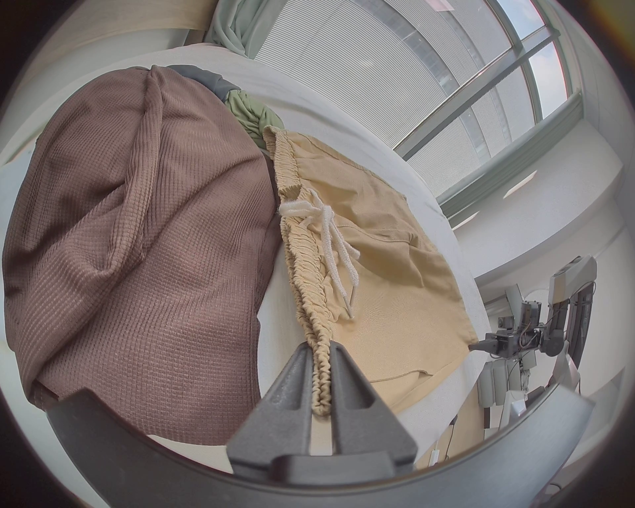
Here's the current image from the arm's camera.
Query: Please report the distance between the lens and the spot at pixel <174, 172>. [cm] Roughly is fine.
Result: 9 cm.
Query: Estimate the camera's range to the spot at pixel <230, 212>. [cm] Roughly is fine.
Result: 13 cm.
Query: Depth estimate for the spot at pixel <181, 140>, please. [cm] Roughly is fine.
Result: 10 cm.
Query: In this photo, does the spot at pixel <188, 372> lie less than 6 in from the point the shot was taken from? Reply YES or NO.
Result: YES.
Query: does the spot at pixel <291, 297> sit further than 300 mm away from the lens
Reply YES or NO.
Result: NO.
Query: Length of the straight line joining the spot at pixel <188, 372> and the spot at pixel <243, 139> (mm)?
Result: 223 mm.
